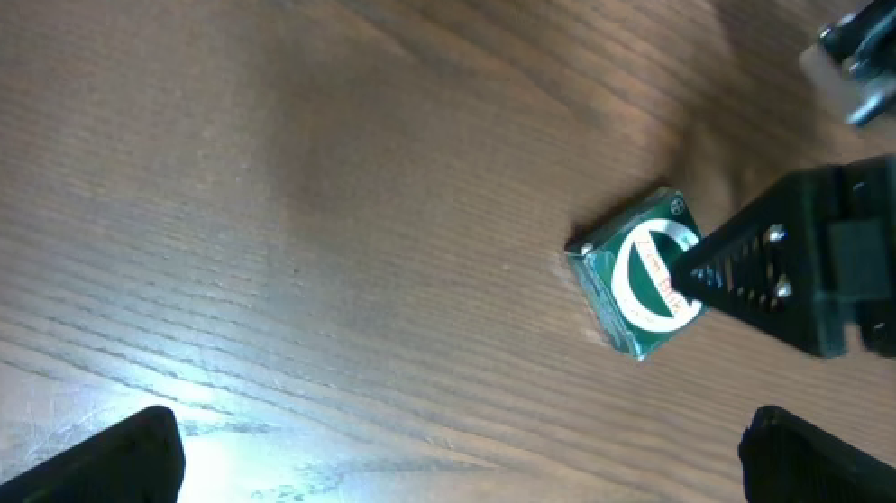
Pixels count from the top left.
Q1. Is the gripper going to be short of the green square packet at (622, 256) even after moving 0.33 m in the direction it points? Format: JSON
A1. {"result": false}

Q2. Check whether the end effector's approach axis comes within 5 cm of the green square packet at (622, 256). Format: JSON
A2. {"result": false}

